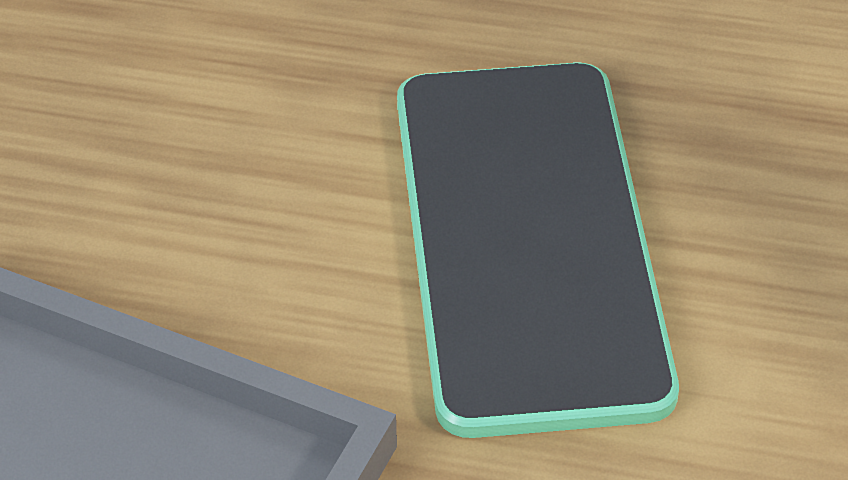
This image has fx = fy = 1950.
Say the depth of the phone located at (x=531, y=253). [centimetres] Reply in plain English.
From the look of it, the phone located at (x=531, y=253) is 57.9 centimetres from the camera.
Say the depth of the surface at (x=172, y=346). [centimetres] Reply in plain English.
From the look of it, the surface at (x=172, y=346) is 54.8 centimetres from the camera.
Say the depth of the surface at (x=216, y=2). [centimetres] Reply in plain English.
From the look of it, the surface at (x=216, y=2) is 66.7 centimetres from the camera.
Say the depth of the surface at (x=306, y=405). [centimetres] Reply in plain English.
From the look of it, the surface at (x=306, y=405) is 53.4 centimetres from the camera.
Say the depth of the surface at (x=137, y=306). [centimetres] Reply in plain English.
From the look of it, the surface at (x=137, y=306) is 57.7 centimetres from the camera.
Say the depth of the surface at (x=132, y=393). [centimetres] Reply in plain English.
From the look of it, the surface at (x=132, y=393) is 55.2 centimetres from the camera.
depth from camera for the surface at (x=709, y=312)
[centimetres] Reply in plain English.
The surface at (x=709, y=312) is at a depth of 57.4 centimetres.
